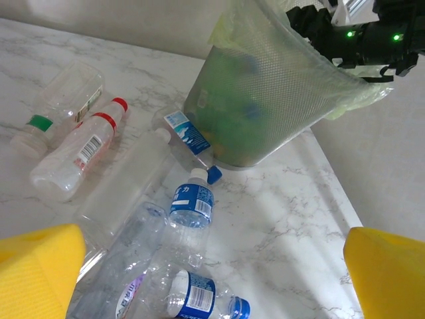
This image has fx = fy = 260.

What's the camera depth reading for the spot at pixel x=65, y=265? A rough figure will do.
84 mm
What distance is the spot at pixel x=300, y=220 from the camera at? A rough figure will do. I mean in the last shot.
562 mm
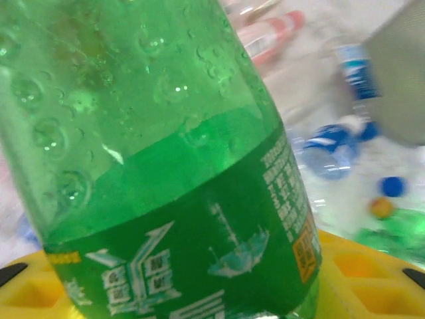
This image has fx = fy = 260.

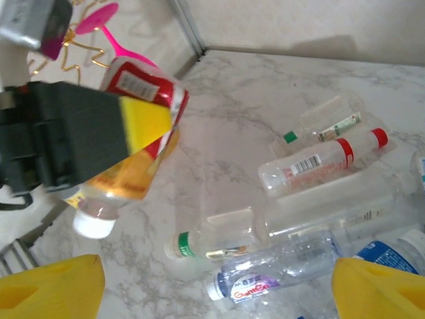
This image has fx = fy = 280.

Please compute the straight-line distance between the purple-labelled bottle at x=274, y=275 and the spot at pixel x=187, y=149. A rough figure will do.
349 mm
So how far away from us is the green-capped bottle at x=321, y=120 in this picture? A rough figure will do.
467 mm
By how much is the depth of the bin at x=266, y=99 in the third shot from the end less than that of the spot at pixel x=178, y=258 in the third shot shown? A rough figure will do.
102 mm
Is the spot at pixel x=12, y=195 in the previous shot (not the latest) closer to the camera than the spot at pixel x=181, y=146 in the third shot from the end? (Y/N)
Y
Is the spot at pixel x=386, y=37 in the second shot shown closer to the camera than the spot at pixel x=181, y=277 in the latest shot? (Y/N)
Y
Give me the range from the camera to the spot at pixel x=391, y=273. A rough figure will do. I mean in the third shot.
76 mm
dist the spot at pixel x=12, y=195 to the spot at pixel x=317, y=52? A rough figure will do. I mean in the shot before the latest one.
475 mm
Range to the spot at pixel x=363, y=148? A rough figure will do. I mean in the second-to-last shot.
410 mm
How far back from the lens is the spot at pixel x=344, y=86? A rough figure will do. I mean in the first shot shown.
323 mm
